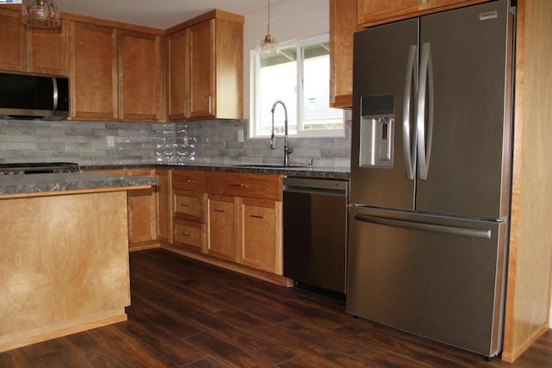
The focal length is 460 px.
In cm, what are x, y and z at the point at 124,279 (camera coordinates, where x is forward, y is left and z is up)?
(279, 91, -58)

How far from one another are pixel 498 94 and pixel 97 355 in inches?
93.0

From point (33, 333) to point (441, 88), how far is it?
2509mm

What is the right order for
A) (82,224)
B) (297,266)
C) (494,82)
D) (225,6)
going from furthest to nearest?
(225,6) → (297,266) → (82,224) → (494,82)

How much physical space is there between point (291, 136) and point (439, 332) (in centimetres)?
224

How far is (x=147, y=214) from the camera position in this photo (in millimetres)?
4840

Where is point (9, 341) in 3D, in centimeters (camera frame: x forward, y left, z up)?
(241, 139, -82)

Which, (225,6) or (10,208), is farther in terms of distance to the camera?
(225,6)

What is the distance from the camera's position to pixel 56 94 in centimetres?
441

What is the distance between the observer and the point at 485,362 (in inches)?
90.4

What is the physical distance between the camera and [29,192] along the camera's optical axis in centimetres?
225

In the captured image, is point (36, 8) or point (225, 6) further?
point (225, 6)

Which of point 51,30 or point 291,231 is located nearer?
point 291,231

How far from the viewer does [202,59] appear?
15.3ft

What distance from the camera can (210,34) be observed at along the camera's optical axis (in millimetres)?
4504

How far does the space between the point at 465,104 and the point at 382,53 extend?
0.57m

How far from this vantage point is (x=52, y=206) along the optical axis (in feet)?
8.25

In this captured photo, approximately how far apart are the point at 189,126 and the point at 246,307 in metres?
3.00

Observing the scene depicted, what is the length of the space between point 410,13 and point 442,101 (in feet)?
1.97

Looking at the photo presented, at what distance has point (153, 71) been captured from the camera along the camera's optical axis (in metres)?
5.16

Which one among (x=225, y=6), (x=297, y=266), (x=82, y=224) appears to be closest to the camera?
(x=82, y=224)

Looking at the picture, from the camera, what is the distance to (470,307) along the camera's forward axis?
232 cm

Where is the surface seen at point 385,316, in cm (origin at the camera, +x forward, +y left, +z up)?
(269, -63, -77)
